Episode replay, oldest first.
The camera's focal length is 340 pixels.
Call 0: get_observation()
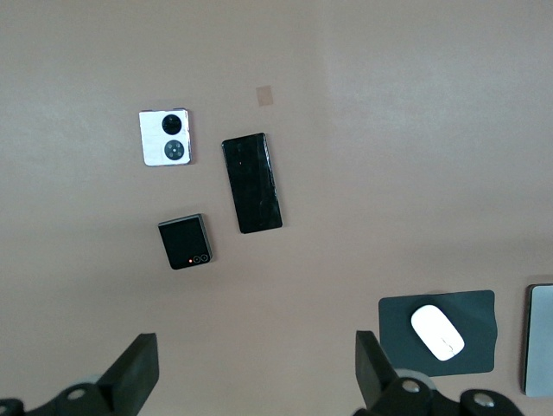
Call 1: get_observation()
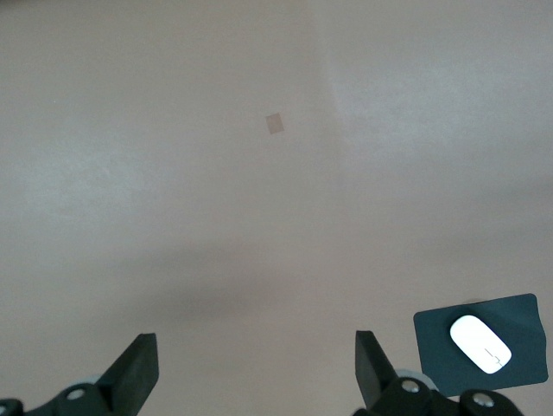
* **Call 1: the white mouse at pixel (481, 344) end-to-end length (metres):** 0.110
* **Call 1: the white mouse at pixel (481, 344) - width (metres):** 0.057
